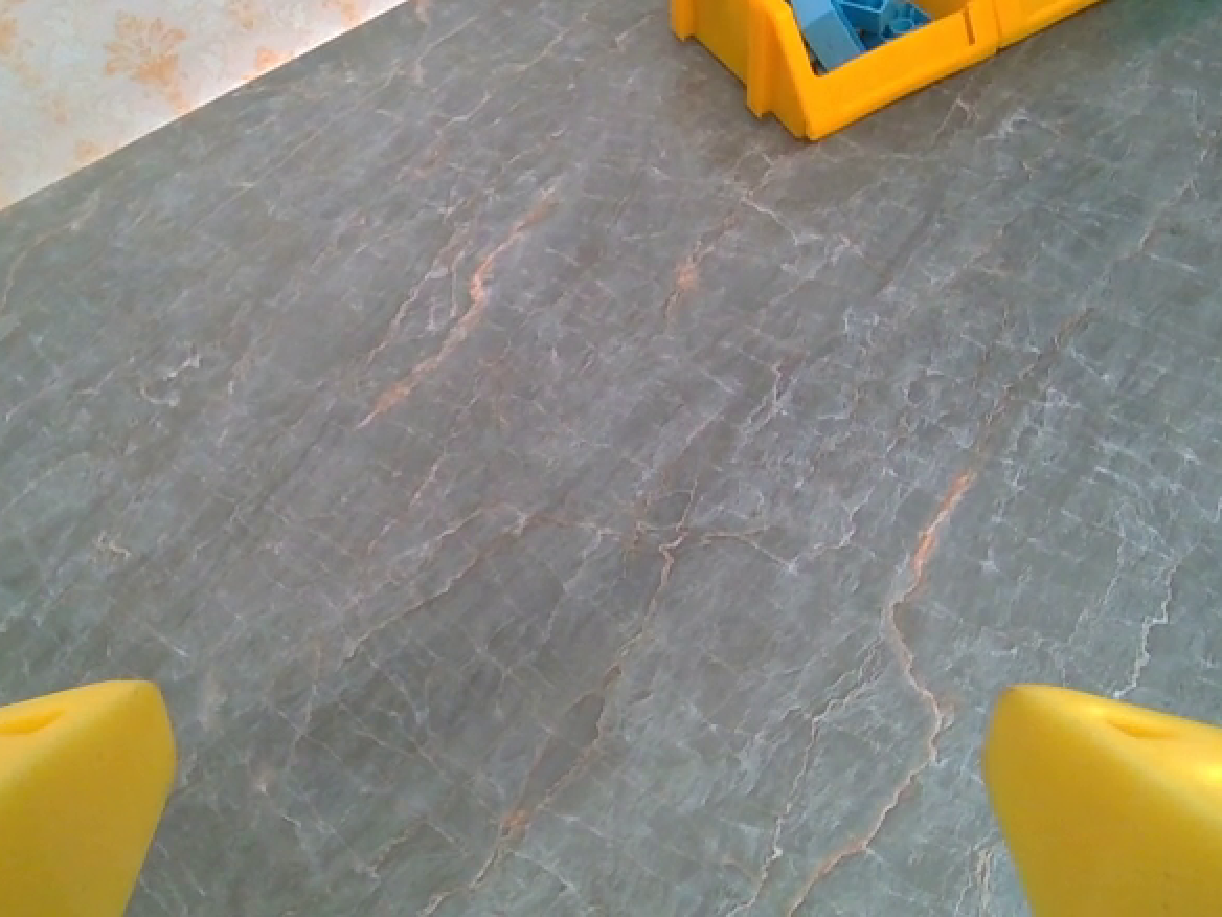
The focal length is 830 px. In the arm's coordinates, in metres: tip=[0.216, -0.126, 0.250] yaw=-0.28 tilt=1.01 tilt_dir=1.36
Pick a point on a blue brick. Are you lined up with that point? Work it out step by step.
Blue brick: pixel (823, 26)
Where the gripper would land, going straight down: (661, 857)
Gap right in the picture ≈ 0.113 m
Gap up in the picture ≈ 0.383 m
Picture right, in the arm's axes = (cos(yaw), sin(yaw)) = (cos(-0.28), sin(-0.28)) = (0.961, -0.276)
Picture up, in the arm's axes = (-sin(yaw), cos(yaw)) = (0.276, 0.961)
Move = gap right * picture right + gap up * picture up = 0.113 * (0.961, -0.276) + 0.383 * (0.276, 0.961) = (0.214, 0.337) m
Goal = tip + move = (0.216, -0.126) + (0.214, 0.337) = (0.430, 0.211) m
Length of the move = sqrt(0.214^2 + 0.337^2) = 0.399 m
Lined up (within 0.02 m)? 0.399 >= 0.02, so no
